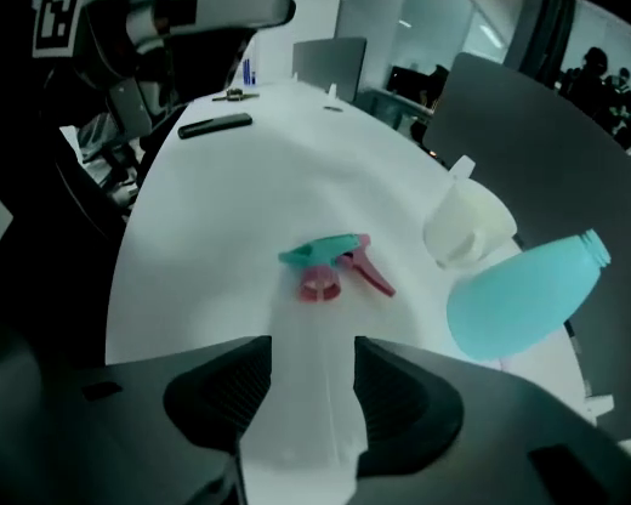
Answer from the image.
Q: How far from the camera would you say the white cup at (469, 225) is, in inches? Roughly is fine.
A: The camera is 5 inches from the white cup at (469, 225).
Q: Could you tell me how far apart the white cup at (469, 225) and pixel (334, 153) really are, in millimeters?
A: The distance is about 253 millimeters.
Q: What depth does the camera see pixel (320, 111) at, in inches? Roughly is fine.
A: Roughly 19 inches.
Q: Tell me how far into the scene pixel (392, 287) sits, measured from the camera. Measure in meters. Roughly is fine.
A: Its depth is about 0.17 meters.
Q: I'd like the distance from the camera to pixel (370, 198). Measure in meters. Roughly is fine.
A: Close to 0.24 meters.
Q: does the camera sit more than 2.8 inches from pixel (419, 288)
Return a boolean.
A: True
